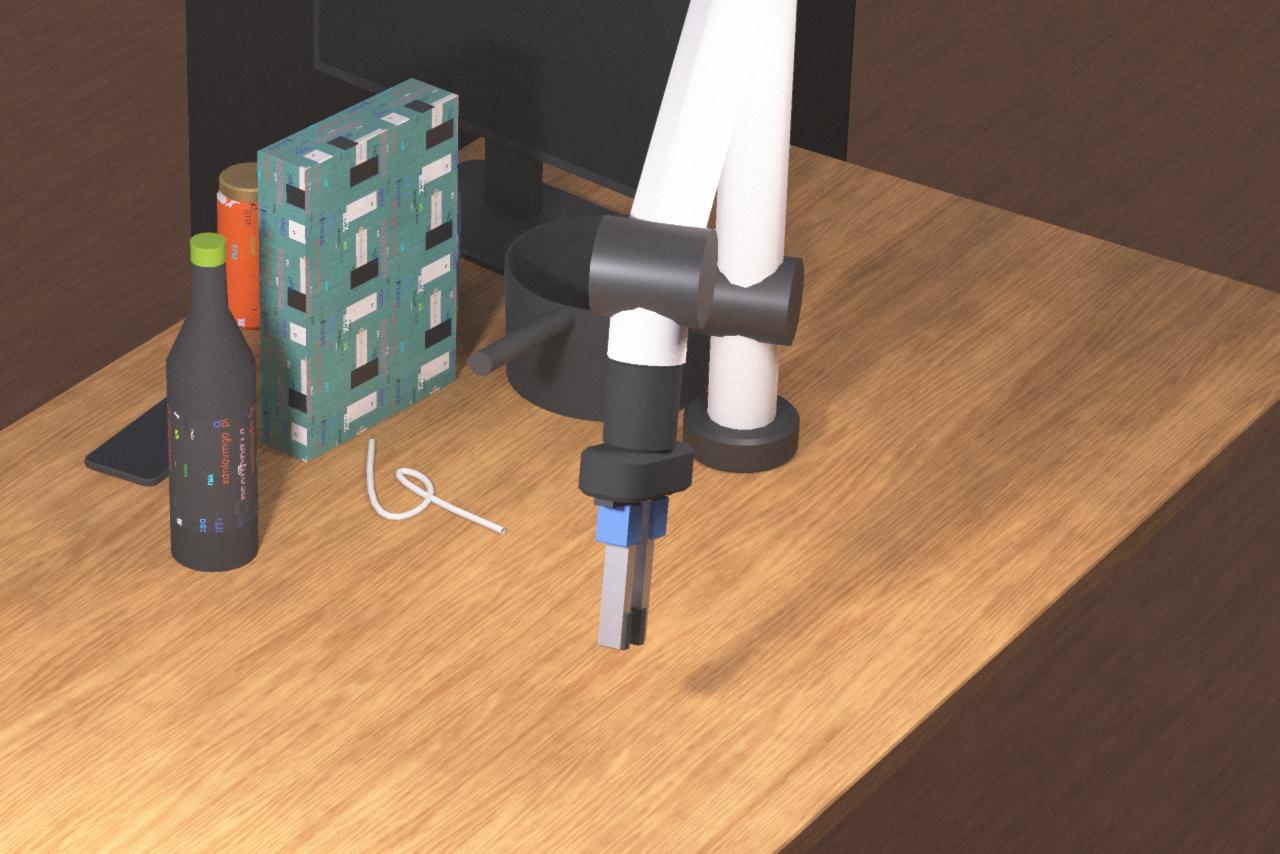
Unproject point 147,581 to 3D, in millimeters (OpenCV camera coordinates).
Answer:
(-422, 133, 3725)

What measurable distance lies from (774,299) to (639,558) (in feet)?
1.412

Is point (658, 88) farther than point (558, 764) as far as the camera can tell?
Yes

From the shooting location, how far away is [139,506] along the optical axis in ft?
12.579

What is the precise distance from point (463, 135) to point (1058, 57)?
4.896 feet

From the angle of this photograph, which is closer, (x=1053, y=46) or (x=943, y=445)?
(x=943, y=445)

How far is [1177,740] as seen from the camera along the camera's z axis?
502.5 cm

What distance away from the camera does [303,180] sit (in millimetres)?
3770

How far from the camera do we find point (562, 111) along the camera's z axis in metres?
4.214

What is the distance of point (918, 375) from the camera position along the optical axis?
4.087 meters

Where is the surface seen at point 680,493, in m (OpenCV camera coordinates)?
(0.036, 0.059, 3.882)

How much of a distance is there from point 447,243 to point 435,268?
0.083 ft

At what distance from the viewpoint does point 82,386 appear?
402.0cm

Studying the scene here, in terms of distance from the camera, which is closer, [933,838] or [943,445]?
[943,445]

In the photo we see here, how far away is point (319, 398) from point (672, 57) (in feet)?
1.622

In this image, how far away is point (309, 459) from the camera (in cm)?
391.0

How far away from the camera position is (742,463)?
3908 mm
